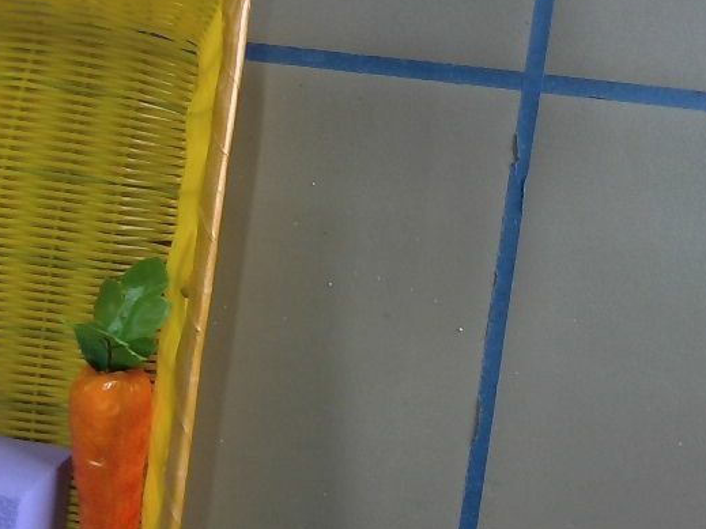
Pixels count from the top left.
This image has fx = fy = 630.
depth to the spot at column 399, row 373 ... 358 mm
the spot at column 191, row 60 → the spot at column 59, row 449 length ... 230 mm
the spot at column 89, row 252 depth value ... 354 mm
range to the spot at column 642, row 480 ... 353 mm
Euclidean distance the spot at column 89, row 252 to the spot at column 642, row 480 ... 334 mm
camera range to the spot at column 191, row 40 ... 333 mm
the spot at column 191, row 60 depth (from camera) ... 341 mm
